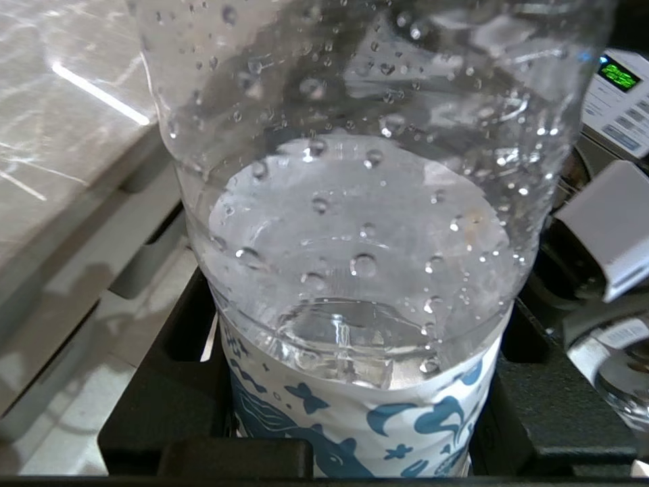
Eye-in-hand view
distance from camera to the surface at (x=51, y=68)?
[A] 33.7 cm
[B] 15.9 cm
A
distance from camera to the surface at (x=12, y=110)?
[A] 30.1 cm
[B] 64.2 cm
A
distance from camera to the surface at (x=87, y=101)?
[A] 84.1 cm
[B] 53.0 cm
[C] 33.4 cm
C
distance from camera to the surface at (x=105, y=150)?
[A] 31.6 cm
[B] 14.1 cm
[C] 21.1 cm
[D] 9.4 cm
A
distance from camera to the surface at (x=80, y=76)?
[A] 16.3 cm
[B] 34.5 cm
B
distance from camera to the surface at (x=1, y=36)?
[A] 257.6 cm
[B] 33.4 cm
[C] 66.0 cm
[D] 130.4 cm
B
